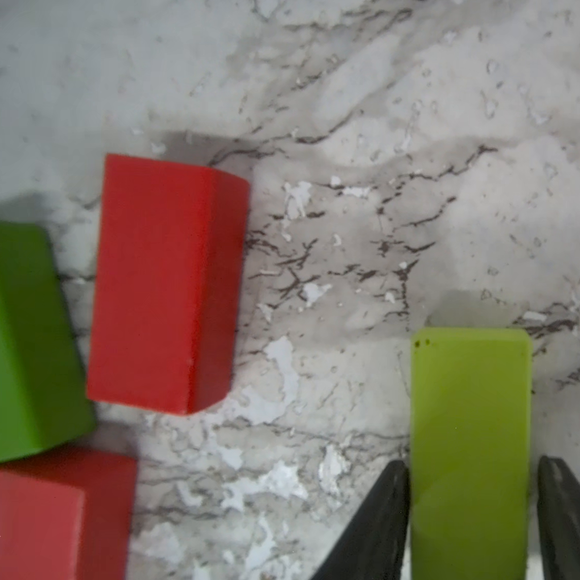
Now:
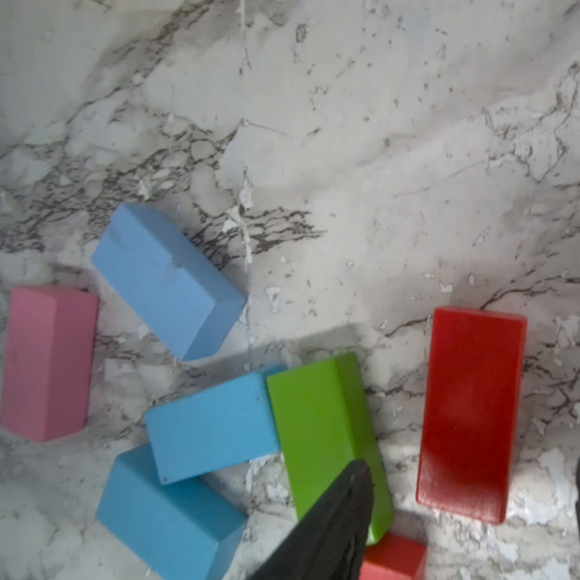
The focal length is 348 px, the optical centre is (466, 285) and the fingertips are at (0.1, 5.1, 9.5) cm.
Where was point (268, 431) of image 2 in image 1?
out of view
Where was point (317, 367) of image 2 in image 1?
out of view
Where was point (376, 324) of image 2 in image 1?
[71, 193]
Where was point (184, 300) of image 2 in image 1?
out of view
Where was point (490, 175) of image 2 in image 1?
[210, 8]
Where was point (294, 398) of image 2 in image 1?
out of view
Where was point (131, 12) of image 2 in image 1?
out of view
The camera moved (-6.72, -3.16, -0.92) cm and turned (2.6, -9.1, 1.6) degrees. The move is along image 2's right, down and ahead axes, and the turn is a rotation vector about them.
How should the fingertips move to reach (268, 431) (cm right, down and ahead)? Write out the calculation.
Same point in image 1: out of view, so can't triangulate
Depth ≈ 12.6 cm
Right of the camera ≈ -7.2 cm
Down from the camera ≈ 5.0 cm
Offset = (right, down, depth) − fingertips = (-7.2, 5.0, 12.6) − (0.1, 5.1, 9.5) = (-7.3, -0.1, 3.1) cm
Between the fingers? no
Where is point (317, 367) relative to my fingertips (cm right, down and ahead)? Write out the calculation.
Same point in image 1: out of view, so can't triangulate
Depth ≈ 12.0 cm
Right of the camera = (x − centre x) × depth / focal length = (317 − 466) × 12.0 / 348 = -5.1 cm
Down from the camera = (y − centre y) × depth / focal length = (367 − 285) × 12.0 / 348 = 2.8 cm
Offset = (right, down, depth) − fingertips = (-5.1, 2.8, 12.0) − (0.1, 5.1, 9.5) = (-5.2, -2.3, 2.5) cm
Between the fingers? no
